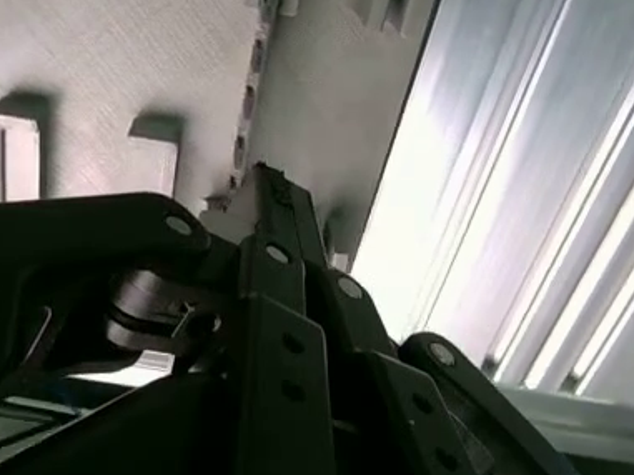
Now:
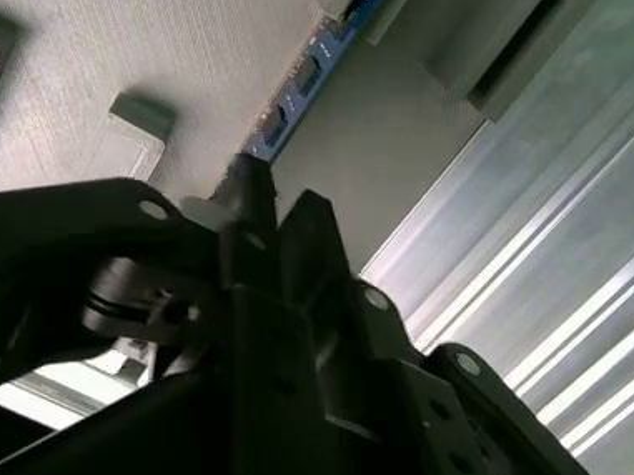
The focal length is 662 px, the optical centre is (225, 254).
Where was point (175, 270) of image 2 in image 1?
moved
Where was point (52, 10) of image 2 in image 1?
[65, 77]
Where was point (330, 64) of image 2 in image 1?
[266, 43]
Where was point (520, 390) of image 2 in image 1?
[564, 249]
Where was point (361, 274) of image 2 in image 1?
[379, 193]
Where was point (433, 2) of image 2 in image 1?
out of view
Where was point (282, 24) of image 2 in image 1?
[231, 22]
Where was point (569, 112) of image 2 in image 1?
out of view
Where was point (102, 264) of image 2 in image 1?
moved
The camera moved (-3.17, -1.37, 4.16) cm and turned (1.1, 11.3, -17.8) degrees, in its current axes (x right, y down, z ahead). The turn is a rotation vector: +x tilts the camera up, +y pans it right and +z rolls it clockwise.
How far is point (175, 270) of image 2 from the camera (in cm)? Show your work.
In image 1: it moved, so can't triangulate
Depth ~ 11.0 cm
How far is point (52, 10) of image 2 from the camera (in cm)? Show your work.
In image 1: (65, 77)
Lens distortion: small
With the camera's turn undone = (65, 77) rotated by (-1.1, -11.3, 17.8) degrees = (-13, 17)
Shift in x = -13 - 52 = -65 px
Pixels from centre = -13 - 225 = -238 px
Depth = (focal length * move right - pixels from centre * move ahead) / shift = (662 * (-3.17) - (-238) * 4.16) / (-65) = (-2098.54 - (-990.08)) / (-65) = -1108.46 / (-65) = 17.1 cm
